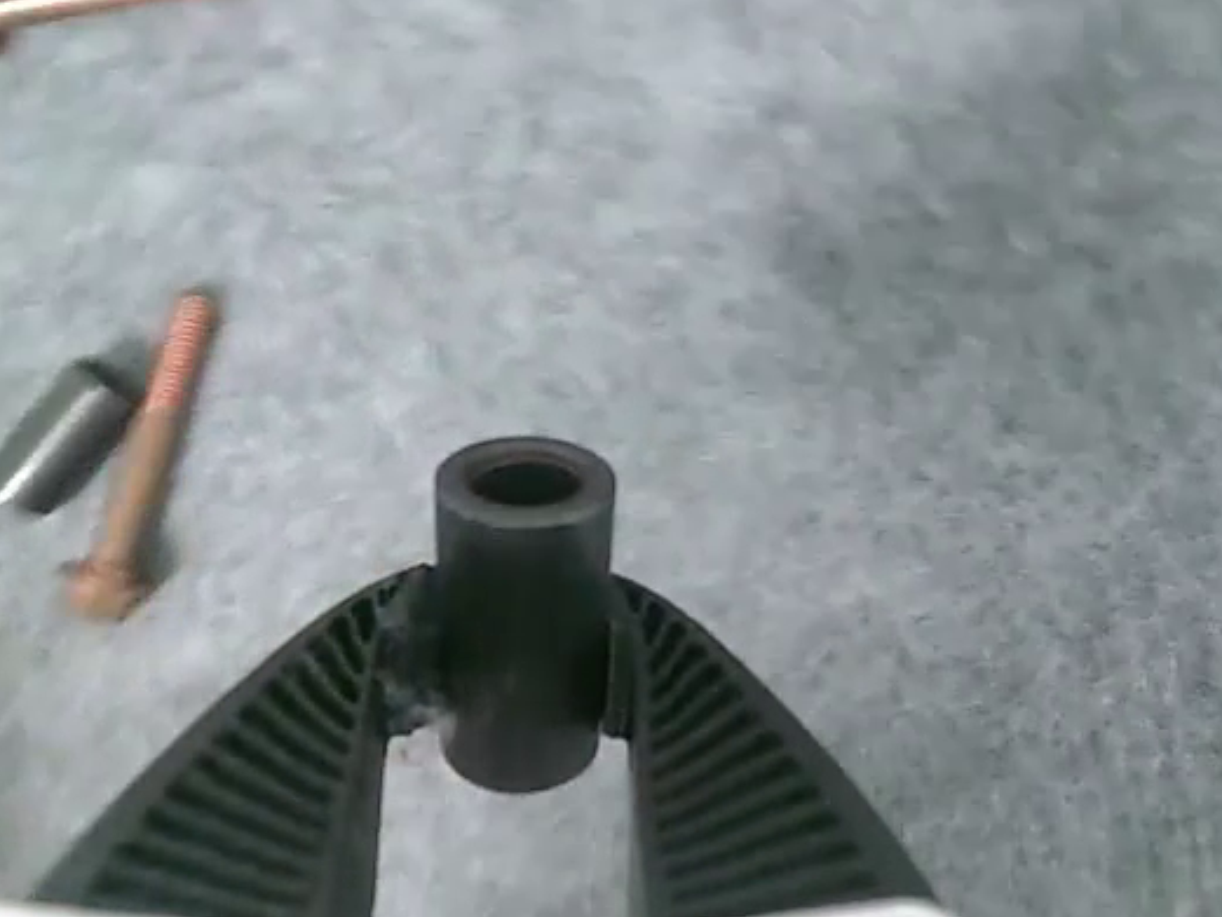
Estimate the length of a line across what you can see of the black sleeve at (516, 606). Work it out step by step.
Actual size ≈ 4.2 cm
Endpoints: (500, 791), (532, 436)
Size in the image = √((532 − 500)² + (791 − 436)²) = 356 px
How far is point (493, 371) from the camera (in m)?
0.236
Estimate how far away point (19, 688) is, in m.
0.250
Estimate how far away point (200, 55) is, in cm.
24.6
